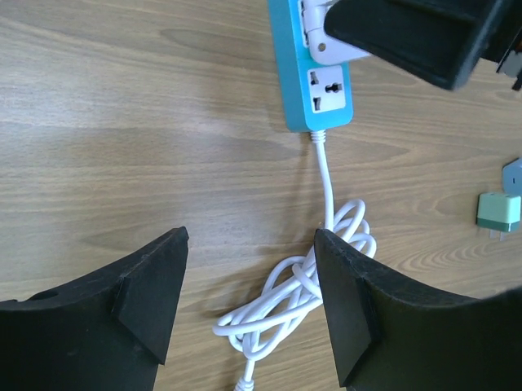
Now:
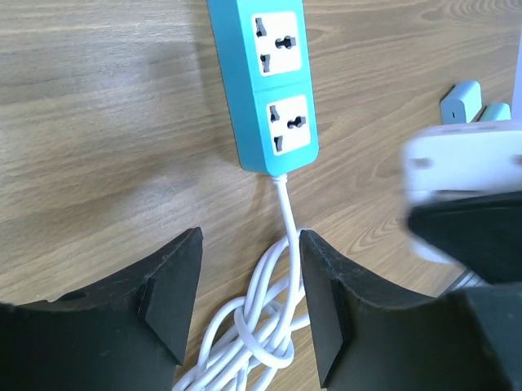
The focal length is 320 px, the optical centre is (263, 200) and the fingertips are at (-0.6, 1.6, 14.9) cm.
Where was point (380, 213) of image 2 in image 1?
[433, 244]
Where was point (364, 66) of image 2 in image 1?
[442, 116]
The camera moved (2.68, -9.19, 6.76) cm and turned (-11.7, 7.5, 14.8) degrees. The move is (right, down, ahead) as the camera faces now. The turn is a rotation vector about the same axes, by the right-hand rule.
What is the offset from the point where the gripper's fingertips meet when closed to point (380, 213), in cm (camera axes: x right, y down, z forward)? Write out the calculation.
In image 1: (433, 244)
Lens distortion: small
With the camera's turn undone = (433, 244) rotated by (11.7, -7.5, -14.8) degrees = (381, 141)
Shift in y = 141 - 213 = -72 px
Pixels from centre = 141 - 200 = -59 px
Depth = (focal length * move down - pixels from centre * move ahead) / shift = (320 * (-9.19) - (-59) * 6.76) / (-72) = (-2940.8 - (-398.84)) / (-72) = -2541.96 / (-72) = 35.3 cm
Right of the camera = (x - centre x) * depth / focal length = (380 - 263) * 35.3 / 320 = 12.9 cm
Down from the camera = (y - centre y) * depth / focal length = (213 - 200) * 35.3 / 320 = 1.4 cm
Offset = (right, down, depth) - fingertips = (12.9, 1.4, 35.3) - (-0.6, 1.6, 14.9) = (13.5, -0.2, 20.4) cm
Between the fingers? no
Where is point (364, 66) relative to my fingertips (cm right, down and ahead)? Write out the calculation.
In image 1: (442, 116)
Lens distortion: small
With the camera's turn undone = (442, 116) rotated by (11.7, -7.5, -14.8) degrees = (368, 9)
Shift in y = 9 - 66 = -57 px
Pixels from centre = 9 - 200 = -191 px
Depth = (focal length * move down - pixels from centre * move ahead) / shift = (320 * (-9.19) - (-191) * 6.76) / (-57) = (-2940.8 - (-1291.16)) / (-57) = -1649.64 / (-57) = 28.9 cm
Right of the camera = (x - centre x) * depth / focal length = (364 - 263) * 28.9 / 320 = 9.1 cm
Down from the camera = (y - centre y) * depth / focal length = (66 - 200) * 28.9 / 320 = -12.1 cm
Offset = (right, down, depth) - fingertips = (9.1, -12.1, 28.9) - (-0.6, 1.6, 14.9) = (9.7, -13.7, 14.0) cm
Between the fingers? no
